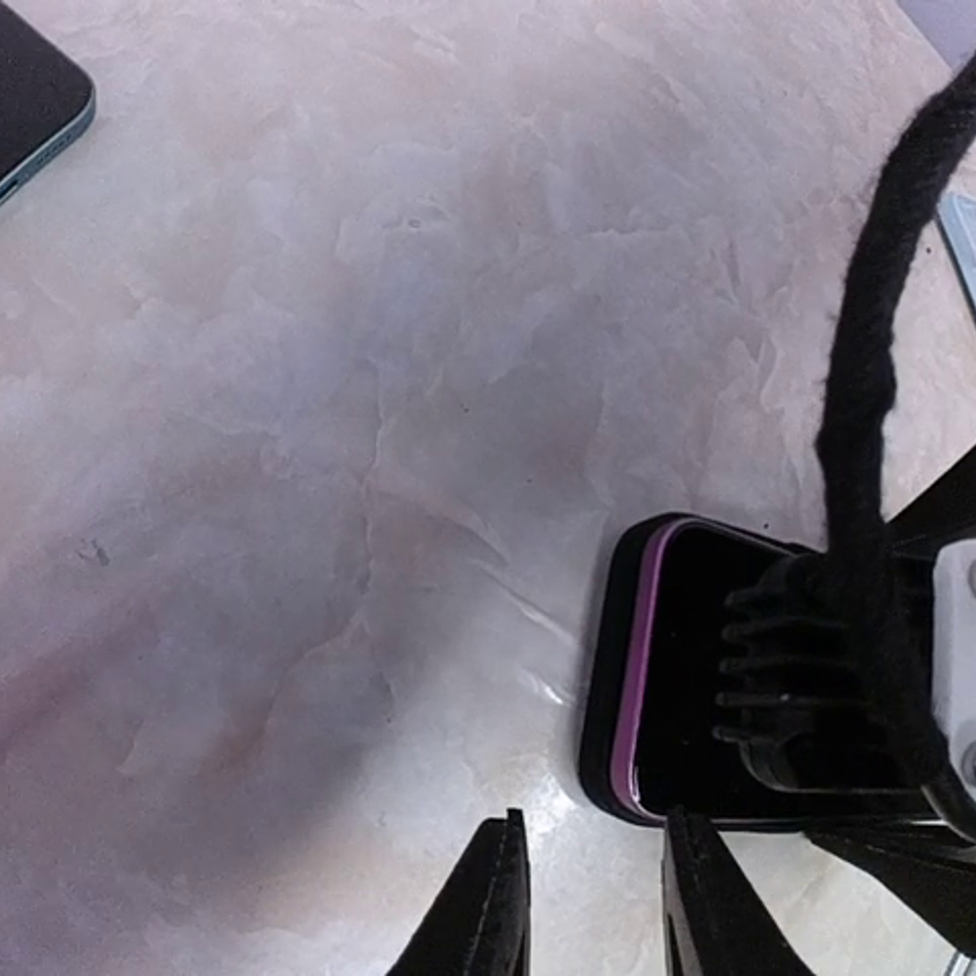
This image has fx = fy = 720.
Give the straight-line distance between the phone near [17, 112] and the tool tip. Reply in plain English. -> Distance from the fingertips to the phone near [17, 112]: 0.196 m.
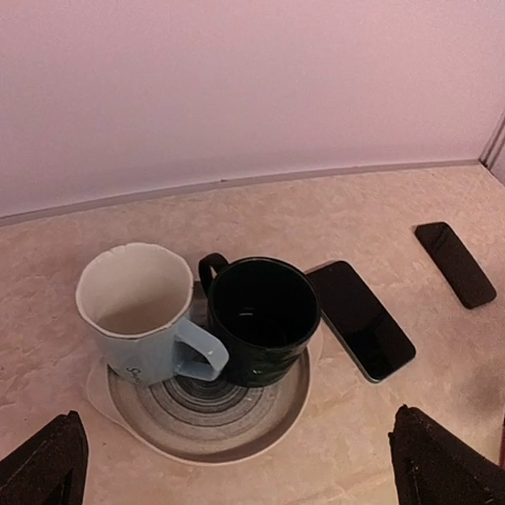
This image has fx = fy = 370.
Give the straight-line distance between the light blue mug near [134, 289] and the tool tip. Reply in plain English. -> Distance from the fingertips to the light blue mug near [134, 289]: 0.214 m.
